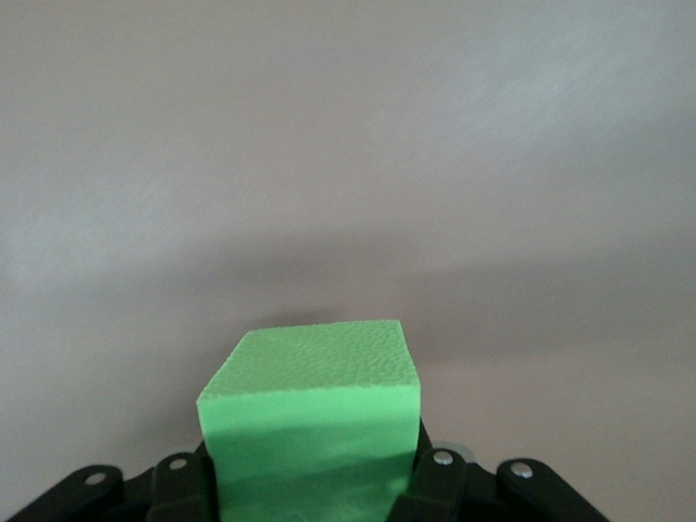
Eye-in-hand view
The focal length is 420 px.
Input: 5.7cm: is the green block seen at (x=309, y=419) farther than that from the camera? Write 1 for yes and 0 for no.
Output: 1
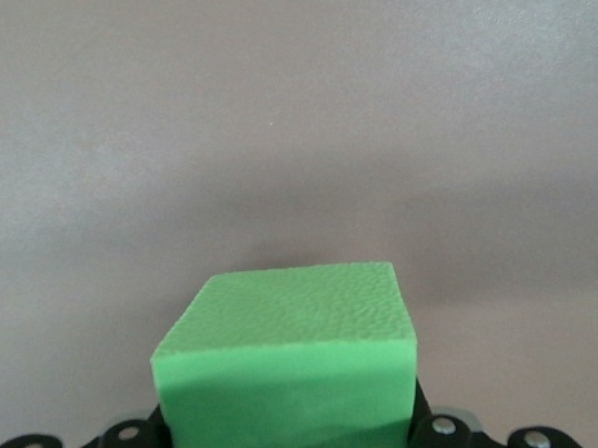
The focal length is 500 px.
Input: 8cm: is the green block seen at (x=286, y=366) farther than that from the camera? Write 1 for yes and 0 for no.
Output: 1
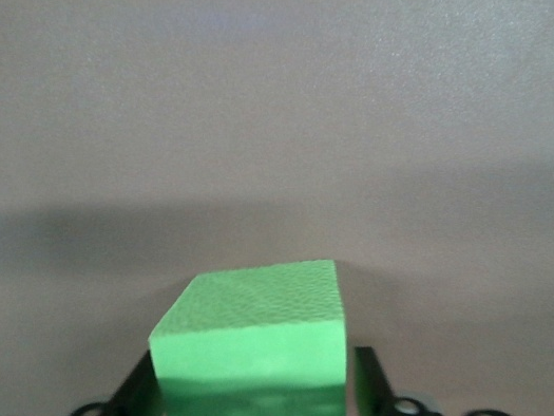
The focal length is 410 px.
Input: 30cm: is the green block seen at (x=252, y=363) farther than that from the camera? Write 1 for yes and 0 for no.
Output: 0
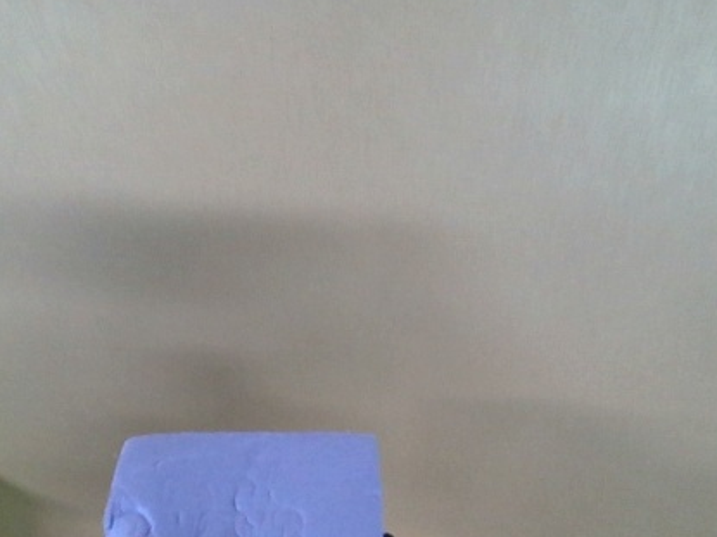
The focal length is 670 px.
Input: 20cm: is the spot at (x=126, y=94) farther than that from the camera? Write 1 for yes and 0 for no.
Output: 1
